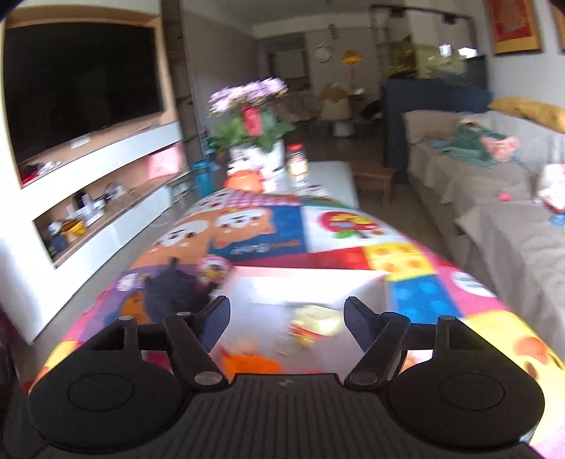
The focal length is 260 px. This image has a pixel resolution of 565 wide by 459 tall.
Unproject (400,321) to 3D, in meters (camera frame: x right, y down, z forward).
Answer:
(0.042, 0.030, 0.088)

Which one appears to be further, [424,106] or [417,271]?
[424,106]

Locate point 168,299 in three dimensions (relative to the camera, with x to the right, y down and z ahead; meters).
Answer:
(-0.158, 0.080, 0.322)

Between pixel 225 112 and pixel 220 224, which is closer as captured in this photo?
pixel 220 224

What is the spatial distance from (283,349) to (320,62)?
586.2 cm

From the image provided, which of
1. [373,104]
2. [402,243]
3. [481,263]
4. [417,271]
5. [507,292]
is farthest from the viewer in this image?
[373,104]

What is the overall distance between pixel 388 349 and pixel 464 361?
2.4 centimetres

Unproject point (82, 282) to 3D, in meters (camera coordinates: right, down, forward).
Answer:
(-1.346, 0.285, 1.336)

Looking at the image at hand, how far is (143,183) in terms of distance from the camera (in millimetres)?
2176

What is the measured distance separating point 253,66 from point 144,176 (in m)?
3.69

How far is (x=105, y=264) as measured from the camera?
1543 millimetres

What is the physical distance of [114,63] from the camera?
56.58 inches

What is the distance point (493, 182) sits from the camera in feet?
2.74

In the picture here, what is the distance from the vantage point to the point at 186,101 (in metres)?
2.45

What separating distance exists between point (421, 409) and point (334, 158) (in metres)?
3.14

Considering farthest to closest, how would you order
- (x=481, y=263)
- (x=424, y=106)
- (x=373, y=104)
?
(x=373, y=104), (x=424, y=106), (x=481, y=263)

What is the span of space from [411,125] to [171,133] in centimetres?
210.6

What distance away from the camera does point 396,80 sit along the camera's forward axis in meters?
1.63

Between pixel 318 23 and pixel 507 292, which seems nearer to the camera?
pixel 507 292

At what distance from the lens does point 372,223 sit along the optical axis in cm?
52.6

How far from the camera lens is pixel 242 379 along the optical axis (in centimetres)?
5.6

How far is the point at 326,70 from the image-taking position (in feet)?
15.42

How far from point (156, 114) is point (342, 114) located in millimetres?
2534
